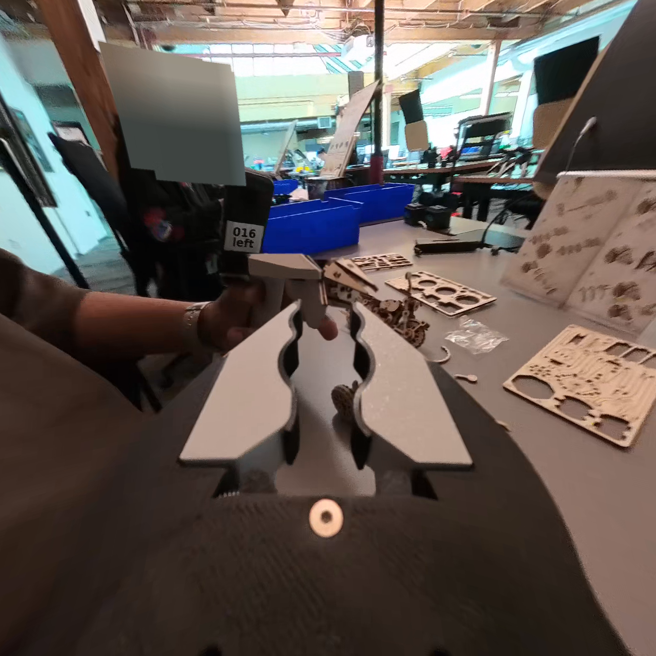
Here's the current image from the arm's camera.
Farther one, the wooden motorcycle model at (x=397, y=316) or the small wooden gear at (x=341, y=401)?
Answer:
The wooden motorcycle model
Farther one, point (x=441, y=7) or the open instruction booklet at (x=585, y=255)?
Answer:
Point (x=441, y=7)
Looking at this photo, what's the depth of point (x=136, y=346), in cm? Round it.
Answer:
33 centimeters
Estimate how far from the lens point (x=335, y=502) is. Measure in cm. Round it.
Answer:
5 centimeters
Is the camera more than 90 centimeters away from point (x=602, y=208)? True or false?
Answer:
False
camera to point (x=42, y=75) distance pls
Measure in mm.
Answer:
4077 millimeters
